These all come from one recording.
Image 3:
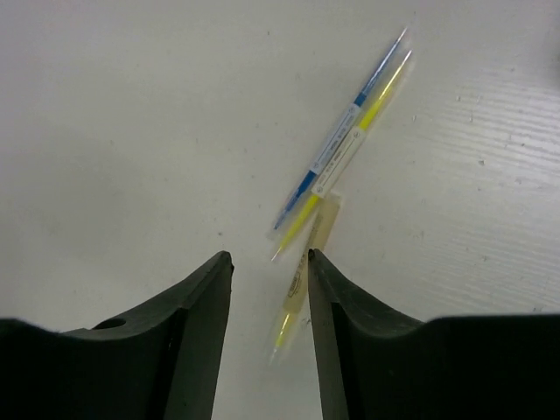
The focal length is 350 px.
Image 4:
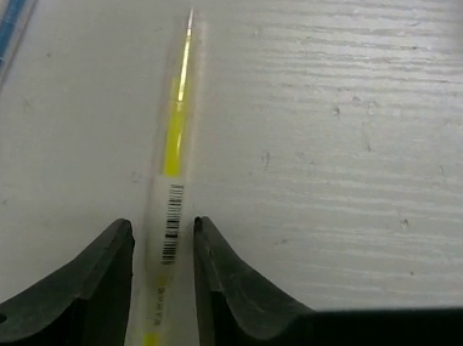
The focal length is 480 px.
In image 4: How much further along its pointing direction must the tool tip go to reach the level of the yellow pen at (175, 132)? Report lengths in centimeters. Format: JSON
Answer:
{"estimate_cm": 2.4}
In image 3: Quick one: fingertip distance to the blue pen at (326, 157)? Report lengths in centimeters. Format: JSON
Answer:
{"estimate_cm": 9.1}
